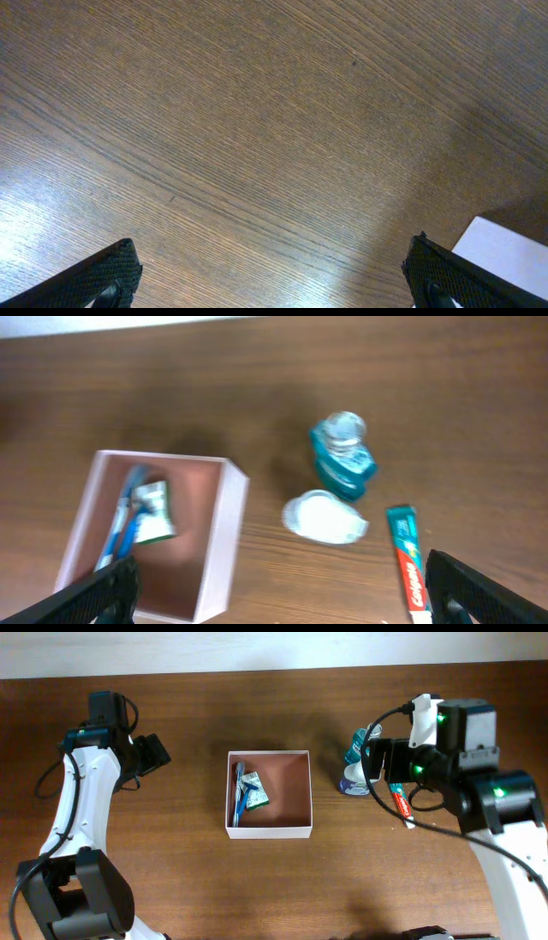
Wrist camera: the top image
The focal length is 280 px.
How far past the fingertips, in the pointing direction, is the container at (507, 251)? About 84mm.
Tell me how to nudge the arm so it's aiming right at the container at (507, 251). Right by 176mm, then down by 85mm.
